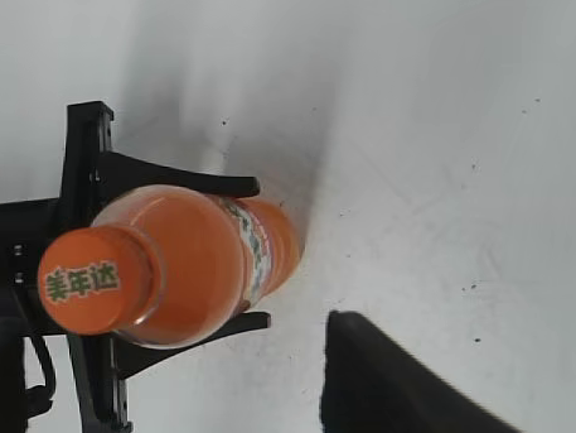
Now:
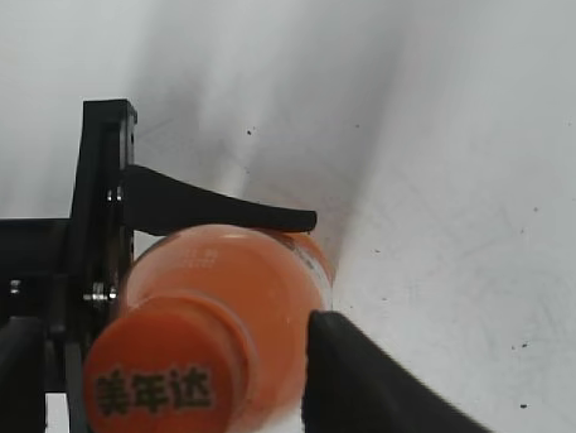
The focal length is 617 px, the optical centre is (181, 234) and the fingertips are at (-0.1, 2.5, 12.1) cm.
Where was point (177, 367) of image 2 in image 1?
[95, 264]
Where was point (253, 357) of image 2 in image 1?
[161, 267]
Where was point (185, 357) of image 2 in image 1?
[99, 257]
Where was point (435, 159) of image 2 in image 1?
[385, 131]
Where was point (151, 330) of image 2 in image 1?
[79, 241]
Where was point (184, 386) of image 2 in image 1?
[100, 276]
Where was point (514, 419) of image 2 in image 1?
[469, 352]
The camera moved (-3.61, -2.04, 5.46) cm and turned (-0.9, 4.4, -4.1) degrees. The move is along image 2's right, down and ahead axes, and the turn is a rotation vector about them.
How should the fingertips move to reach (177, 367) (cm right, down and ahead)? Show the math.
In image 1: (95, 264)
Lens distortion: small
Corrected for the turn = (95, 264) rotated by (0.9, -4.4, 4.1) degrees = (45, 247)
Disparity in x = 45 - 177 = -132 px
Pixels from centre = 45 - 181 = -136 px
Depth = (focal length × move right - pixels from centre × move ahead) / disparity = (617 × (-3.61) - (-136) × 5.46) / (-132) = (-2227.37 - (-742.56)) / (-132) = -1484.81 / (-132) = 11.2 cm
Right of the camera = (x - centre x) × depth / focal length = (177 - 181) × 11.2 / 617 = -0.1 cm
Down from the camera = (y - centre y) × depth / focal length = (367 - 234) × 11.2 / 617 = 2.4 cm
From the fingertips = (right, down, depth) - fingertips = (-0.1, 2.4, 11.2) - (-0.1, 2.5, 12.1) = (0.0, -0.1, -0.9) cm
Would the fingertips close on that exact spot? yes
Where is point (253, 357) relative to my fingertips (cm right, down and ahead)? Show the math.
In image 1: (161, 267)
Lens distortion: small
Corrected for the turn = (161, 267) rotated by (0.9, -4.4, 4.1) degrees = (111, 254)
Disparity in x = 111 - 253 = -142 px
Pixels from centre = 111 - 181 = -70 px
Depth = (focal length × move right - pixels from centre × move ahead) / disparity = (617 × (-3.61) - (-70) × 5.46) / (-142) = (-2227.37 - (-382.2)) / (-142) = -1845.17 / (-142) = 13.0 cm
Right of the camera = (x - centre x) × depth / focal length = (253 - 181) × 13.0 / 617 = 1.5 cm
Down from the camera = (y - centre y) × depth / focal length = (357 - 234) × 13.0 / 617 = 2.6 cm
From the fingertips = (right, down, depth) - fingertips = (1.5, 2.6, 13.0) - (-0.1, 2.5, 12.1) = (1.6, 0.1, 0.9) cm
Would the fingertips close on that exact spot? maybe
